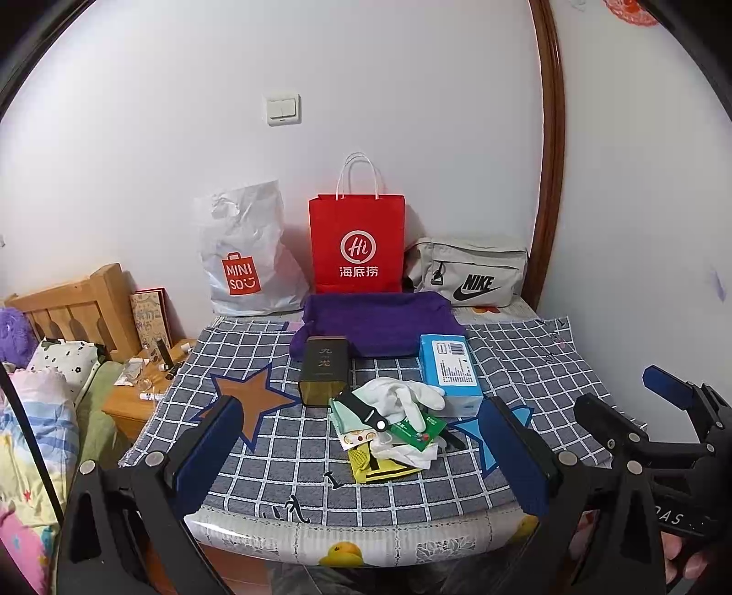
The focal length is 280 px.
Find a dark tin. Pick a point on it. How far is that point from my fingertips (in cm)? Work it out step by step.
Where the fingertips would meet: pixel (361, 391), depth ≈ 13.1 cm
Dark tin: pixel (325, 370), depth ≈ 43.5 cm
Ahead = object depth - fingertip depth = 43.5 - 13.1 = 30.4 cm
Right of the fingertips ≈ -5.7 cm
Down from the fingertips ≈ 4.7 cm
Straight-line distance = sqrt(ahead^2 + right^2 + down^2) = sqrt(30.4^2 + (-5.7)^2 + 4.7^2) = 31.3 cm
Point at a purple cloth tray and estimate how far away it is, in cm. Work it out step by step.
Location: (379, 320)
Edge pixels: (299, 328), (457, 322)
Span in pixels = sqrt((457 - 299)^2 + (328 - 322)^2) = 158 px
True span ≈ 35.1 cm
Distance = focal length * true span / span in pixels = 280 * 35.1 / 158 = 62.2 cm
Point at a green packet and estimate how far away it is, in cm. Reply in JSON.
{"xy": [418, 430], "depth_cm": 34.9}
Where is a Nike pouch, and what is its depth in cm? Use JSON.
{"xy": [470, 273], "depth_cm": 69.1}
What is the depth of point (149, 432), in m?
0.349
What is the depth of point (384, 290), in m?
0.726
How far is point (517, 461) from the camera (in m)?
0.074
